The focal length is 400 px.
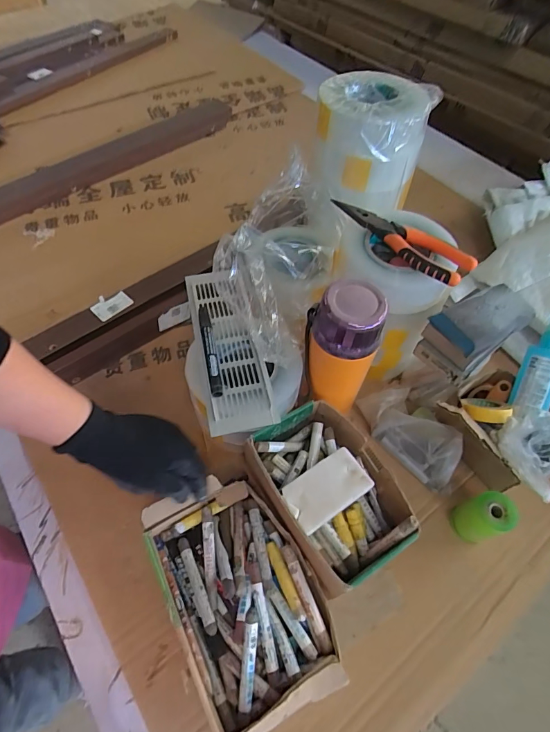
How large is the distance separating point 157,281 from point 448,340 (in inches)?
18.69

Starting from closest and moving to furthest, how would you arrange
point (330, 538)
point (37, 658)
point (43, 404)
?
point (43, 404) → point (330, 538) → point (37, 658)

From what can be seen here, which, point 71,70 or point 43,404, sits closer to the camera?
point 43,404

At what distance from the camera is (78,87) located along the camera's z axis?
1.099 m

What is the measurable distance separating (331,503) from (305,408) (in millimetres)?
118

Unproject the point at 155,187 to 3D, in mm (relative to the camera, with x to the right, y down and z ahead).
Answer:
(-270, -405, 895)

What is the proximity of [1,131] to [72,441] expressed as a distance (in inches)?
37.59

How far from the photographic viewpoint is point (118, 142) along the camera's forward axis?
3.108ft

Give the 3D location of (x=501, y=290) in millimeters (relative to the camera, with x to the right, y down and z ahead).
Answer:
(280, -93, 488)

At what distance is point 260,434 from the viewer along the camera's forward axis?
0.479 meters

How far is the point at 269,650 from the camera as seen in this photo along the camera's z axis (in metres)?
0.401

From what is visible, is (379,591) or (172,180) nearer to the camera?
(379,591)

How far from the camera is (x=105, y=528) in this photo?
1.648 ft

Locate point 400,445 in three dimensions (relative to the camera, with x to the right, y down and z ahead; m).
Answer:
(0.177, 0.113, 0.561)

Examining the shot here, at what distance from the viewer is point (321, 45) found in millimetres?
1895

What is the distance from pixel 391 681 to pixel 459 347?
0.376 metres

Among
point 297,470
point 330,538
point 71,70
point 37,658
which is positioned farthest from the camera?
point 71,70

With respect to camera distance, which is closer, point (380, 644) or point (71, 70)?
point (380, 644)

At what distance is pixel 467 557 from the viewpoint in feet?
1.635

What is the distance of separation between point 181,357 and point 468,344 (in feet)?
1.394

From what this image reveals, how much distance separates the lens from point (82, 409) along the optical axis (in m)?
0.342

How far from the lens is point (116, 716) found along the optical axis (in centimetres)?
40.7

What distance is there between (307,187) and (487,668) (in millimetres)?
1152
